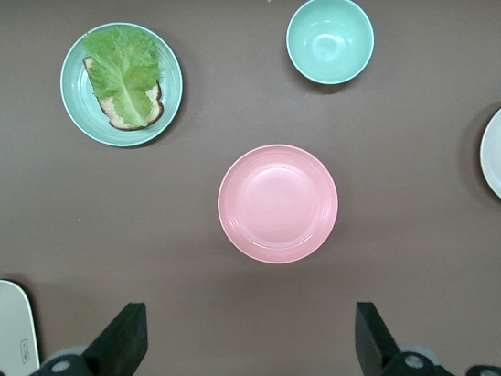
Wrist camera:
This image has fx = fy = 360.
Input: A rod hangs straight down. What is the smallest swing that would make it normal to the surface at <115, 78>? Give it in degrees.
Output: 14
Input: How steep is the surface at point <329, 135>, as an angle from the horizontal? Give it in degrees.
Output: 0
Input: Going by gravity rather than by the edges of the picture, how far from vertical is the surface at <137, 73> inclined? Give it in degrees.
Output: 71
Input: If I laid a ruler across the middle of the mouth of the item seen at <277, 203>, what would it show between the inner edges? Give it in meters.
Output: 0.180
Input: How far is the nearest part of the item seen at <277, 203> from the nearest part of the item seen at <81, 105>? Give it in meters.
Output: 0.124
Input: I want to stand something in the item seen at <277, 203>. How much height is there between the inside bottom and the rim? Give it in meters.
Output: 0.016
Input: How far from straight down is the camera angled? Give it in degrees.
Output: 6
